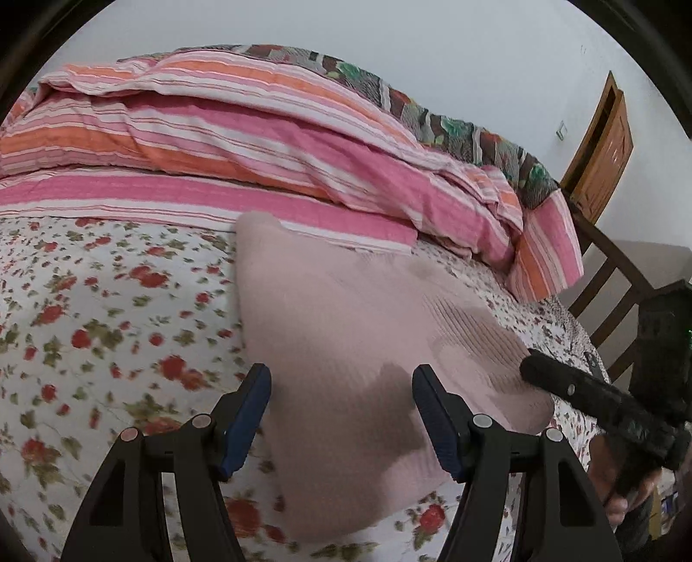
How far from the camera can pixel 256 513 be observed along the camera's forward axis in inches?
3.86

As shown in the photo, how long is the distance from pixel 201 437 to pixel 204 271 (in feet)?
0.638

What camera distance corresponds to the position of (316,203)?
38.9 cm

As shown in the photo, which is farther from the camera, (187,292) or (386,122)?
(386,122)

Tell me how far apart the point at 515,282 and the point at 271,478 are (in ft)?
2.107

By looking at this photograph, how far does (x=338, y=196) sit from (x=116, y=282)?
0.328m

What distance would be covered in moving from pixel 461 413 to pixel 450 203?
0.456 metres

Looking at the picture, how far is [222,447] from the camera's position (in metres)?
0.066

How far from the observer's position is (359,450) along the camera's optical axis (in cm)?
11.1

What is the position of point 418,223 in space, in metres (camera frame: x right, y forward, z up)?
(0.139, 0.456, 0.140)

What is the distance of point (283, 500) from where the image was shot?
0.359 feet

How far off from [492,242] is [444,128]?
0.292 m

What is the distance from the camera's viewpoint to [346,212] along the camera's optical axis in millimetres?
409

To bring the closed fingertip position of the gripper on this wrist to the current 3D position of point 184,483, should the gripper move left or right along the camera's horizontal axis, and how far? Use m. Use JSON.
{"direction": "left", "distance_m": 0.041}

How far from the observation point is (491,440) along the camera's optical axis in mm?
64

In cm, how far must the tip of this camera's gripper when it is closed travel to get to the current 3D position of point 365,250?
26.8

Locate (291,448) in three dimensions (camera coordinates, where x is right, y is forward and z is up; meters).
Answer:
(-0.025, 0.117, -0.074)

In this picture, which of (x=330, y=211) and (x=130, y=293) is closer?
(x=130, y=293)

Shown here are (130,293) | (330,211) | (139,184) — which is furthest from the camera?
(330,211)

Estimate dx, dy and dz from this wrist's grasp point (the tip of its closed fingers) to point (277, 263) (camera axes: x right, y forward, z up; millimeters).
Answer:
(-52, 76, 65)

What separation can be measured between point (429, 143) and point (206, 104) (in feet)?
1.500

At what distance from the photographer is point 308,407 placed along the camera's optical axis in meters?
0.125

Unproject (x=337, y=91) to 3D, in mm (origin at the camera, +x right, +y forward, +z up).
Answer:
(-7, 335, 340)

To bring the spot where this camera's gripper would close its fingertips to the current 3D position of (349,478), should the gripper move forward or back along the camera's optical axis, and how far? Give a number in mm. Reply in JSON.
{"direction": "back", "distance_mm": 27}

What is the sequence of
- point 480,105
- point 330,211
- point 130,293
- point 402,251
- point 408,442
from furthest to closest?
point 480,105 > point 402,251 > point 330,211 > point 130,293 > point 408,442

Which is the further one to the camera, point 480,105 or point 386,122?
point 480,105

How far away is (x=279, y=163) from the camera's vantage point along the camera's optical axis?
328 millimetres
